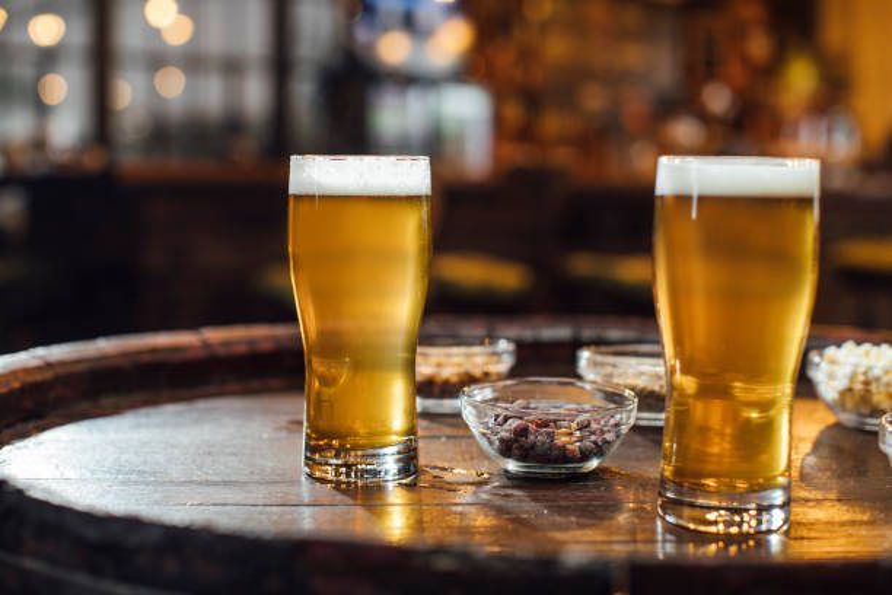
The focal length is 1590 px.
the depth at the white beer foam seen at (738, 177)?

That's 29.4 inches.

Looking at this picture, how long is the white beer foam seen at (738, 177)?

My estimate is 3.0 inches.

Am I right that the pint glass of beer seen at (732, 331) is wider than 2 inches?

yep

Pick the larger object: the glass bowl seen at (548, 423) or the pint glass of beer seen at (732, 331).

The pint glass of beer comes out bigger.

